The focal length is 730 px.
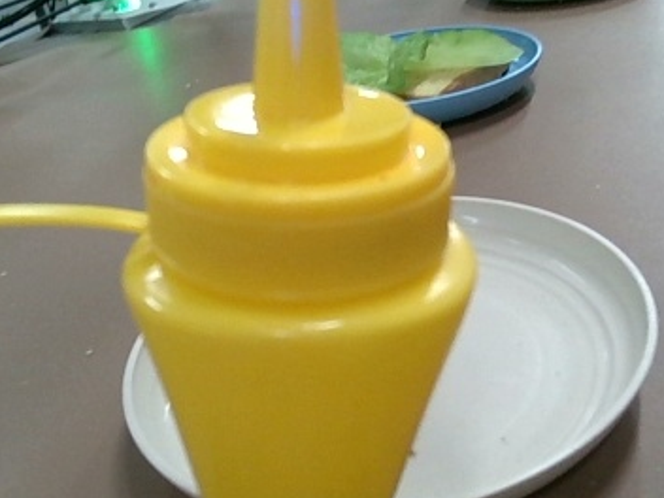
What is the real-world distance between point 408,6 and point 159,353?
0.844m

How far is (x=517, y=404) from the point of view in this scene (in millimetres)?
247

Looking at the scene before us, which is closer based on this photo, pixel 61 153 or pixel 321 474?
pixel 321 474

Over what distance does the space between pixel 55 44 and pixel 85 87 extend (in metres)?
0.289

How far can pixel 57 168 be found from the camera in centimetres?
57.9

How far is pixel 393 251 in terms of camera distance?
77mm

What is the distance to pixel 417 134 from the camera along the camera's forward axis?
0.084 metres

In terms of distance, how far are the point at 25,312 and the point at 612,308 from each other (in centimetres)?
29.1

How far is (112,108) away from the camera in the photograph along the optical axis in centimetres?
69.8

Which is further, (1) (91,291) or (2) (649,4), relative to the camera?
(2) (649,4)

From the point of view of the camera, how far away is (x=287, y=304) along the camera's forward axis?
0.251ft

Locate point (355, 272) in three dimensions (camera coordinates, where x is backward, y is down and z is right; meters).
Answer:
(-0.076, 0.003, 0.003)

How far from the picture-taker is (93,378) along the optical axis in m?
0.324

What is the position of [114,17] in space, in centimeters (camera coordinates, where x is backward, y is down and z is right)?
(-106.6, -32.4, -30.5)

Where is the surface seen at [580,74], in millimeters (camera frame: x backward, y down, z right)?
(-558, -134, 191)

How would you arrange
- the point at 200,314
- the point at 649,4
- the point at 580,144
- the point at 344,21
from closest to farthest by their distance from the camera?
the point at 200,314
the point at 580,144
the point at 649,4
the point at 344,21

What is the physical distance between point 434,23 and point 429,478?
0.633 meters

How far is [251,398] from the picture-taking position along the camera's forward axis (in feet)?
0.254

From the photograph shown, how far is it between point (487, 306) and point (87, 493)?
0.170m

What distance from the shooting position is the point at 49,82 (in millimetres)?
842

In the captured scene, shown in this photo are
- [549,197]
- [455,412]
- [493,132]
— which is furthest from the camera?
[493,132]

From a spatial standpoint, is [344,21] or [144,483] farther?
[344,21]
